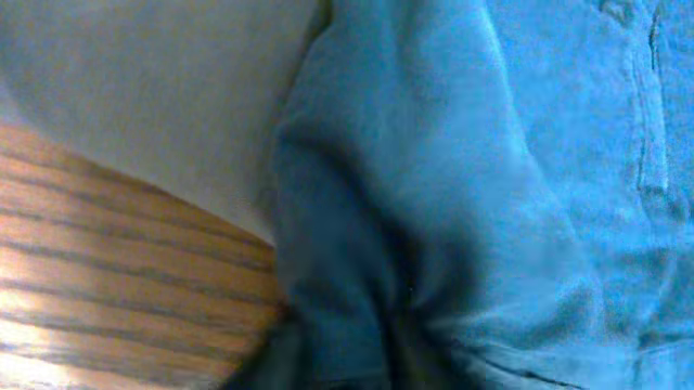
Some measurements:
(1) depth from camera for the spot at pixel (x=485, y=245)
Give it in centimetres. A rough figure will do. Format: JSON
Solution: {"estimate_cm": 12}
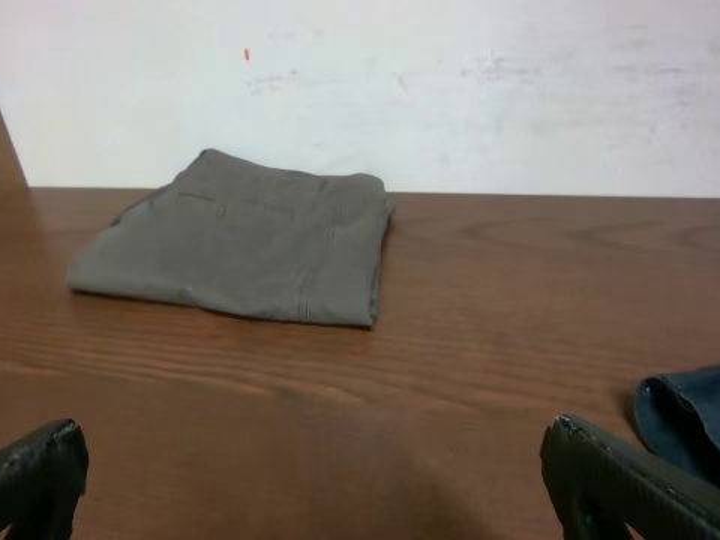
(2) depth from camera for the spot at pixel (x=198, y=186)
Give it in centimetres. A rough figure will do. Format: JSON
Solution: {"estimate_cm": 52}
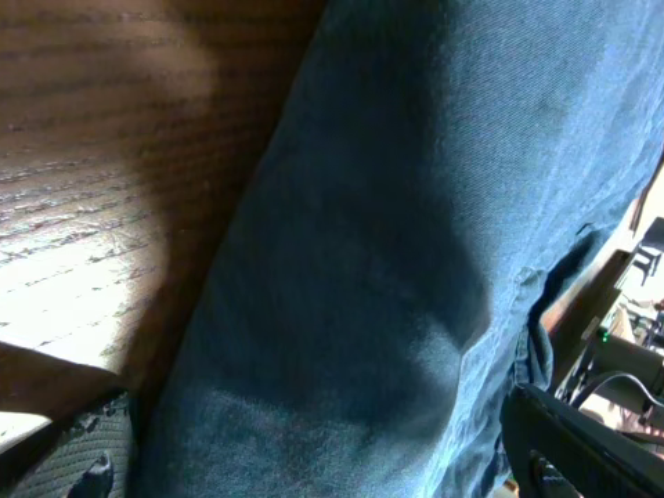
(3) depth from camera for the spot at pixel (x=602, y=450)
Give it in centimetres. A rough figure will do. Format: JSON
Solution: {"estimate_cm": 7}
